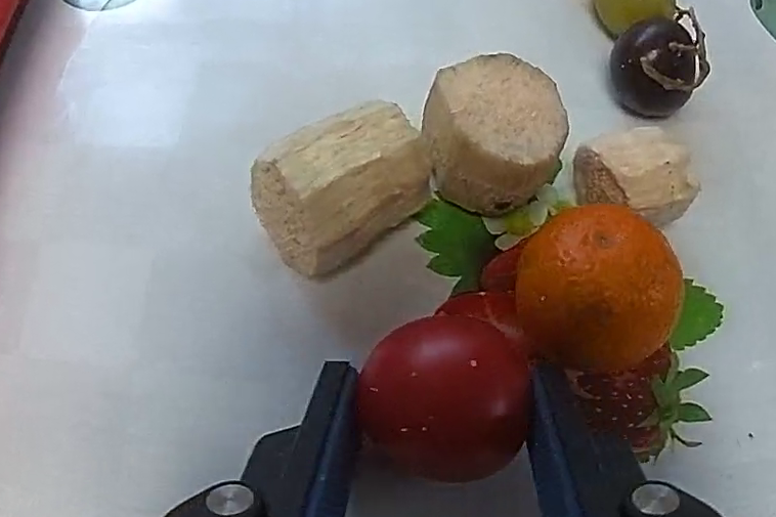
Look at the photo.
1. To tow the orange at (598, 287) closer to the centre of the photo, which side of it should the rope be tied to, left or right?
left
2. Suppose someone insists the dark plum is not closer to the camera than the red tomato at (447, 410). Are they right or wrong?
right
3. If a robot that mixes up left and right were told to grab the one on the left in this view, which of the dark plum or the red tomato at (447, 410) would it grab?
the dark plum
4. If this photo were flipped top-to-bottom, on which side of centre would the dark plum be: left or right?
right
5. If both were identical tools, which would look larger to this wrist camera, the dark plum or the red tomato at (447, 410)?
the red tomato
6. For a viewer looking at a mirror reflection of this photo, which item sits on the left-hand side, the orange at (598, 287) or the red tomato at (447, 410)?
the orange
